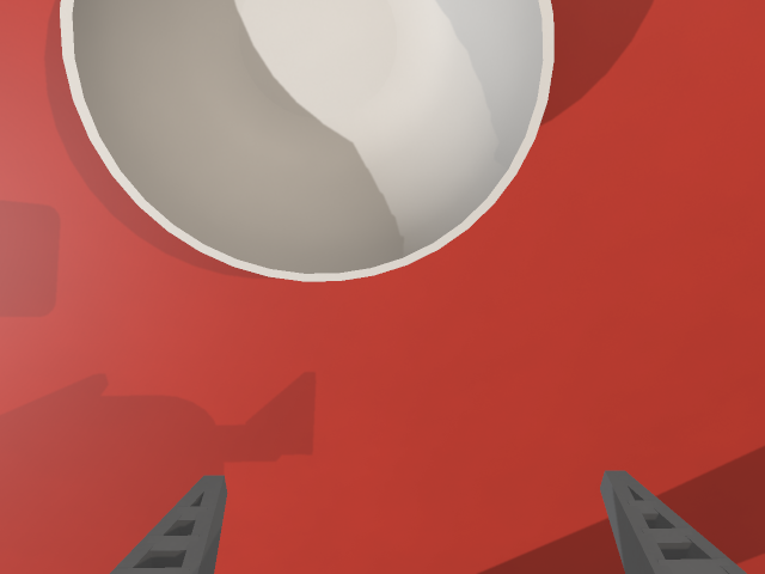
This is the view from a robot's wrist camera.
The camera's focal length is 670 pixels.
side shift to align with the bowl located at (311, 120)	left 27 mm
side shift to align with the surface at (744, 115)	right 126 mm
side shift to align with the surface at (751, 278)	right 150 mm
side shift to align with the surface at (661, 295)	right 114 mm
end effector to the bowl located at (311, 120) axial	134 mm
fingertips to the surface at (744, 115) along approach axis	142 mm
